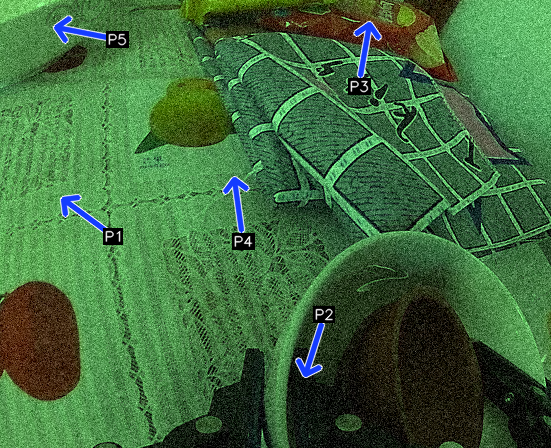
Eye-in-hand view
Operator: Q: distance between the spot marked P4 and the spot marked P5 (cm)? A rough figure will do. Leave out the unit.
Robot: 17
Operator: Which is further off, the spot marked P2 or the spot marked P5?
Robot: spot marked P5
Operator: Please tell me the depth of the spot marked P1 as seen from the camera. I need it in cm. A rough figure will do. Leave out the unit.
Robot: 15
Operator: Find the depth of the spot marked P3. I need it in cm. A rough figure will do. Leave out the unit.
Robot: 28
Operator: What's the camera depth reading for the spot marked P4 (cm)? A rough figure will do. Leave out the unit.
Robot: 18
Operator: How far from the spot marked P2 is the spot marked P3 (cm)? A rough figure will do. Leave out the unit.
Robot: 32
